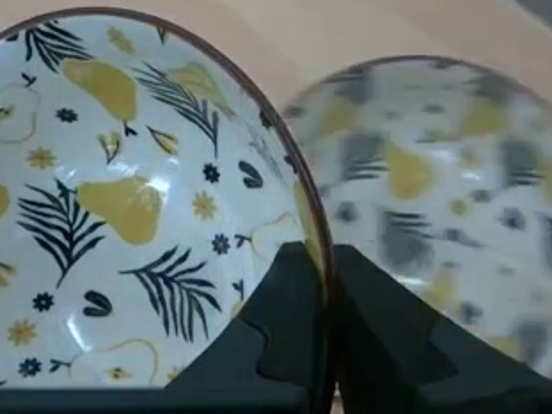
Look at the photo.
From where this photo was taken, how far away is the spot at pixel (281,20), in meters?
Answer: 0.280 m.
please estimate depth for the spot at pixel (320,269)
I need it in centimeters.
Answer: 9.5 cm.
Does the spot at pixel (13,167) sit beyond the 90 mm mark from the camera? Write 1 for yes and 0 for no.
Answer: 1
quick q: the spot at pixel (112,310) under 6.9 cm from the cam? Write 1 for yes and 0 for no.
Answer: 0
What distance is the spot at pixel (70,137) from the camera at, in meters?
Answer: 0.144 m.
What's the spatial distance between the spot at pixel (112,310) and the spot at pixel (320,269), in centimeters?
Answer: 7.4 cm.
